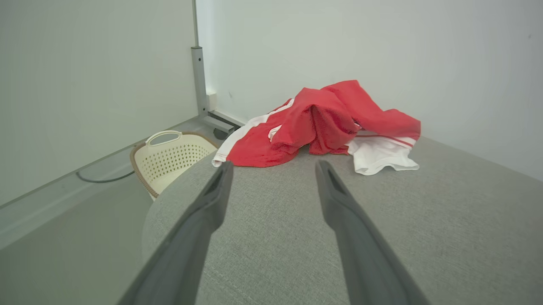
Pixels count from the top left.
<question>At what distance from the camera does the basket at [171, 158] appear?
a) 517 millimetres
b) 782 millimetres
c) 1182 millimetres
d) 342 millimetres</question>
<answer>b</answer>
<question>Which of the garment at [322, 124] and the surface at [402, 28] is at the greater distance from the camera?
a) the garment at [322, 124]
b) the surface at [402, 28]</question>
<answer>b</answer>
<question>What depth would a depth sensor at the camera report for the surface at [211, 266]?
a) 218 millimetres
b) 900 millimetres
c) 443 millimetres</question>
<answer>a</answer>
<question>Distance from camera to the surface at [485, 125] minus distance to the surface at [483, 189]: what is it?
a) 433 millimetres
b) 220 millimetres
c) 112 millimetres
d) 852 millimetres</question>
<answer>b</answer>
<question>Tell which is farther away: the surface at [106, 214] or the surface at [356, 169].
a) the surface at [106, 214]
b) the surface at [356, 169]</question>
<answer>a</answer>
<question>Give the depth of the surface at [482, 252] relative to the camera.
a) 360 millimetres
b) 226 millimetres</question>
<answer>b</answer>
